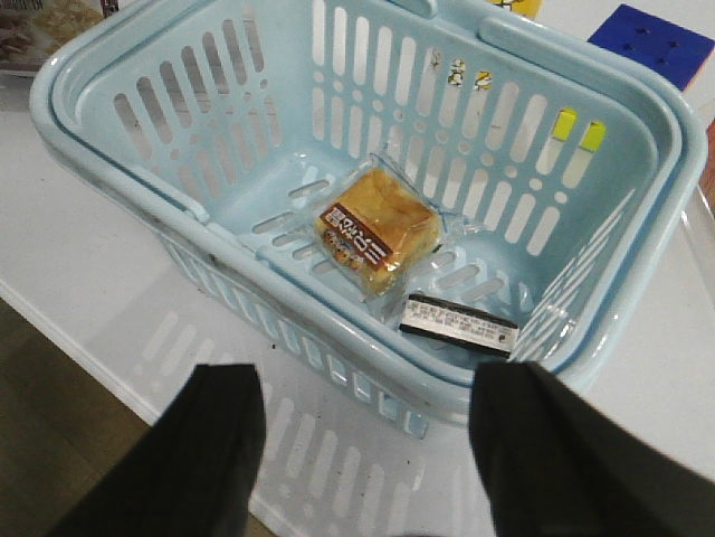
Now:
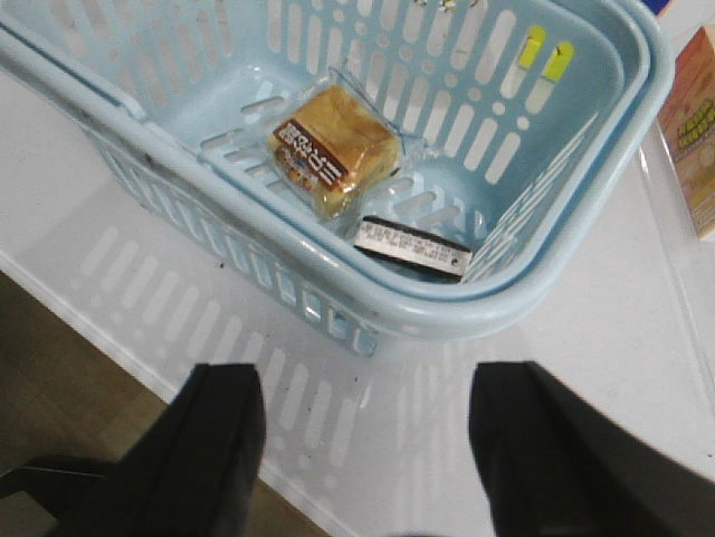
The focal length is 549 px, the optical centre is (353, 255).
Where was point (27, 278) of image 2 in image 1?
[93, 363]
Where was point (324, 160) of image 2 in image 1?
[369, 241]
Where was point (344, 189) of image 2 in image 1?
[389, 268]
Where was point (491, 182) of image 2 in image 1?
[533, 254]
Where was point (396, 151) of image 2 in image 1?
[437, 229]
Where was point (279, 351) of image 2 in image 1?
[331, 433]
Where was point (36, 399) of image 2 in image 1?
[92, 478]
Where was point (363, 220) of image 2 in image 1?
[409, 299]
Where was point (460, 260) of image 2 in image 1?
[508, 336]
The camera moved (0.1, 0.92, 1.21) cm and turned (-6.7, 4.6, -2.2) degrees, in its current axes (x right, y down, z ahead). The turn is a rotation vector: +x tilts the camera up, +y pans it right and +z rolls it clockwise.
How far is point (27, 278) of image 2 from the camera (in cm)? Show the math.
Same point in image 1: (93, 363)
Lens distortion: small
With the camera's turn undone = (93, 363) rotated by (6.7, -4.6, 2.2) degrees = (38, 290)
Parallax in y = 290 − 278 = 12 px
Pixels from centre = 290 − 255 = 35 px
Depth = (focal length × move down − pixels from centre × move ahead) / parallax = (549 × 0.92 − 35 × 1.21) / 12 = (505.08 − 42.35) / 12 = 462.73 / 12 = 38.6 cm
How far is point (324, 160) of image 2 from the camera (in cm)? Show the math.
Same point in image 1: (369, 241)
Lens distortion: small
With the camera's turn undone = (369, 241) rotated by (6.7, -4.6, 2.2) degrees = (327, 176)
Parallax in y = 176 − 160 = 16 px
Pixels from centre = 176 − 255 = -79 px
Depth = (focal length × move down − pixels from centre × move ahead) / parallax = (549 × 0.92 − (-79) × 1.21) / 16 = (505.08 − (-95.59)) / 16 = 600.67 / 16 = 37.5 cm
